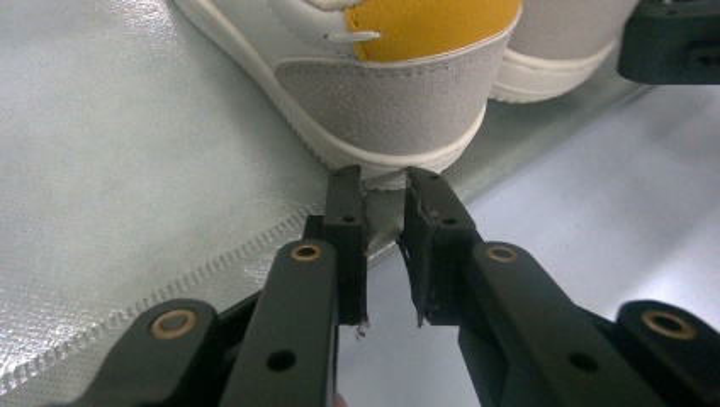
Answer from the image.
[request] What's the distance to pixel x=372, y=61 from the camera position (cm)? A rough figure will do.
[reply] 8 centimetres.
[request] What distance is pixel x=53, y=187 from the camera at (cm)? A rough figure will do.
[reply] 11 centimetres.
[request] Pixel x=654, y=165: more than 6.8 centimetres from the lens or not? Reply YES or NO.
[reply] YES.
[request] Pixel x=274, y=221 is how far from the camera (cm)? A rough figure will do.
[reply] 12 centimetres.
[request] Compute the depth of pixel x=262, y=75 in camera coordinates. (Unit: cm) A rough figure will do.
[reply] 10 centimetres.
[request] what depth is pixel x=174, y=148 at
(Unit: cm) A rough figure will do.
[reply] 12 centimetres.
